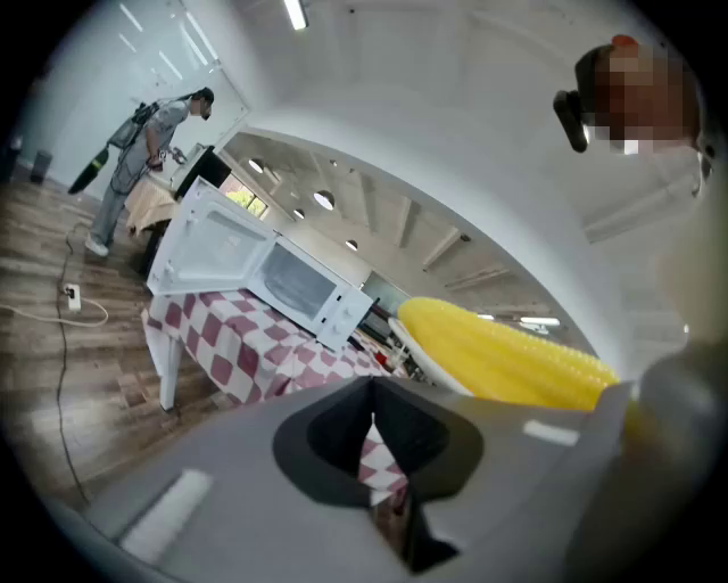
camera-to-spot at pixel x=243, y=149 distance: 10 ft.
3D dist the spot at pixel x=215, y=265 to the spot at pixel x=385, y=240: 17 ft.
line length the spot at pixel x=264, y=235 to the spot at pixel x=482, y=232: 6 ft.
depth diff the spot at pixel x=385, y=240 - the spot at pixel x=264, y=235: 15 ft.
dist the spot at pixel x=243, y=149 to the spot at pixel x=398, y=360: 19 ft.
